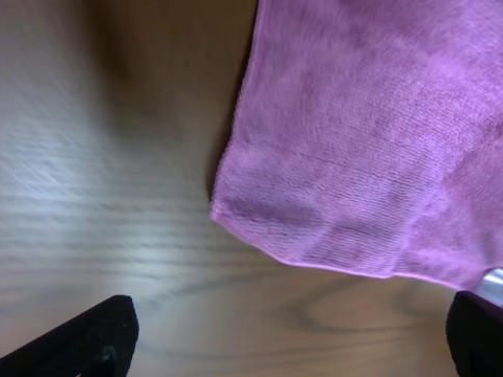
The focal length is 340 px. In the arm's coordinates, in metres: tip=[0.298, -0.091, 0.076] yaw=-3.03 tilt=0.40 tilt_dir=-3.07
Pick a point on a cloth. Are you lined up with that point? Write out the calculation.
Cloth: at (419, 165)
Where the gripper would land: (215, 182)
Offset right in the picture ≈ 0.117 m
Offset up in the picture ≈ -0.004 m
Picture right, in the arm's axes = (cos(yaw), sin(yaw)) = (cos(-3.03), sin(-3.03)) = (-0.994, -0.111)
Picture up, in the arm's axes = (-sin(yaw), cos(yaw)) = (0.111, -0.994)
Move = offset right × picture right + offset up × picture up = 0.117 × (-0.994, -0.111) + (-0.004) × (0.111, -0.994) = (-0.117, -0.009) m
Target = tip + move = (0.298, -0.091) + (-0.117, -0.009) = (0.181, -0.100) m
Length of the move = √((-0.117)² + (-0.009)²) = 0.117 m
Lined up (within 0.02 m)? 0.117 ≥ 0.02, so no
